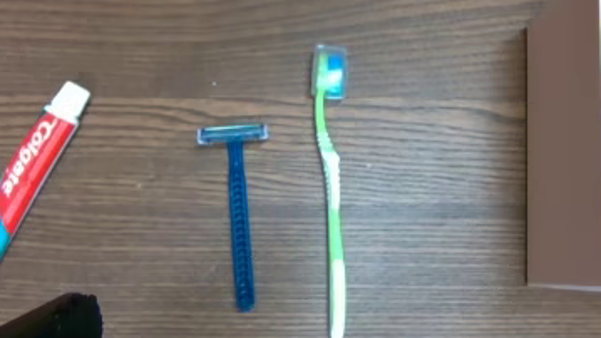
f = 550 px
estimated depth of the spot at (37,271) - 35 cm.
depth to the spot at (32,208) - 35 cm.
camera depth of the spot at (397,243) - 35 cm.
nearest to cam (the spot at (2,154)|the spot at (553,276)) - The spot at (553,276).
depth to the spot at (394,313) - 34 cm.
